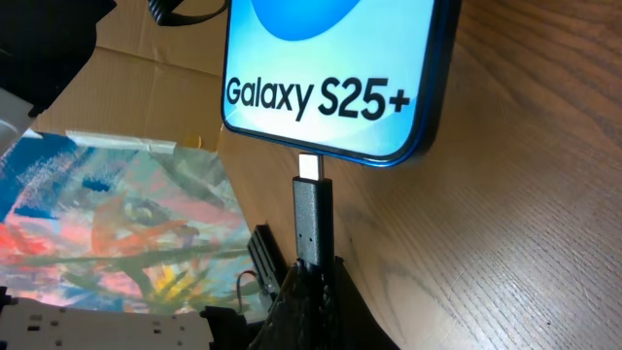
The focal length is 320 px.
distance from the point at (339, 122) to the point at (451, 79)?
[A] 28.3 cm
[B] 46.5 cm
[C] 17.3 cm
A
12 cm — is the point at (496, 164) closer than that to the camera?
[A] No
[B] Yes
A
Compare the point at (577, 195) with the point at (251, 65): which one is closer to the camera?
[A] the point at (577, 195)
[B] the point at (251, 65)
B
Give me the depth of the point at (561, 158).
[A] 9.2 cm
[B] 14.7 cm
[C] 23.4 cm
C
